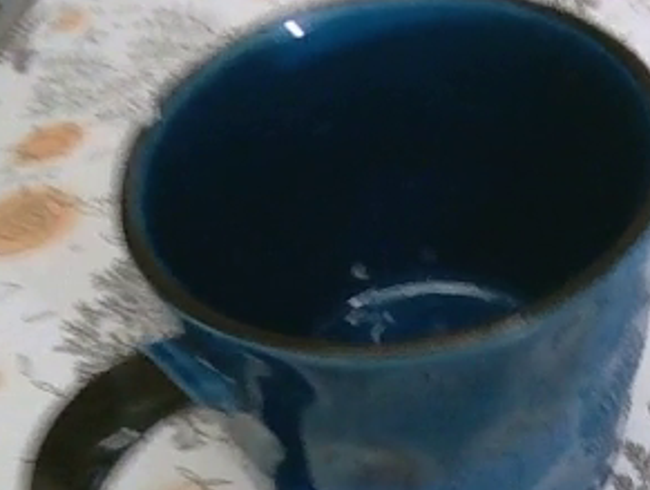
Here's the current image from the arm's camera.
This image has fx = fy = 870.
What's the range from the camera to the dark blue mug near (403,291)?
around 21 cm
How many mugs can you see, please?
There is one mug in view.
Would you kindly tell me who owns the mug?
Sorry, I can't tell from the photo.
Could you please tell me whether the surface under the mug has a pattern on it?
Yes, it does.
